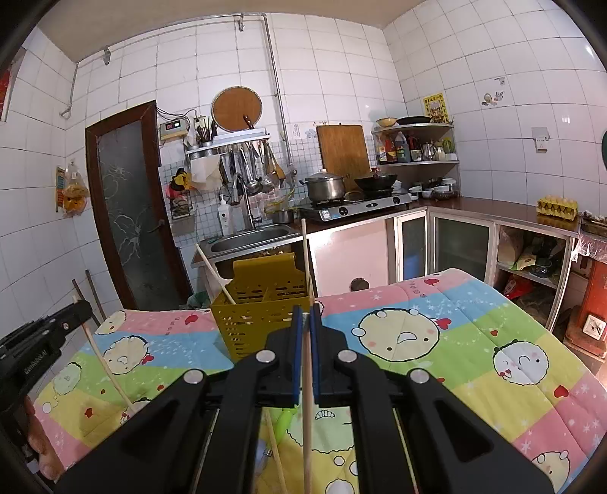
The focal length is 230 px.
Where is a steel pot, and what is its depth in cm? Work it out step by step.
Pixel: (323, 186)
Edge pixels: (308, 196), (343, 177)
Apparent span = sqrt((343 - 308)^2 + (196 - 177)^2) = 40 px
Physical span: about 24.8 cm
Depth = focal length * physical span / apparent span = 230 * 24.8 / 40 = 142.6 cm
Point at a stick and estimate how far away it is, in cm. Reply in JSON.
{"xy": [270, 428], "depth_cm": 22.6}
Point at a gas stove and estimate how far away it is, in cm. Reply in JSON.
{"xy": [336, 209], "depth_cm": 132.8}
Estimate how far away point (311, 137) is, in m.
1.687
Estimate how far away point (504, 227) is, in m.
0.968
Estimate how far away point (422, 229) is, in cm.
151.6
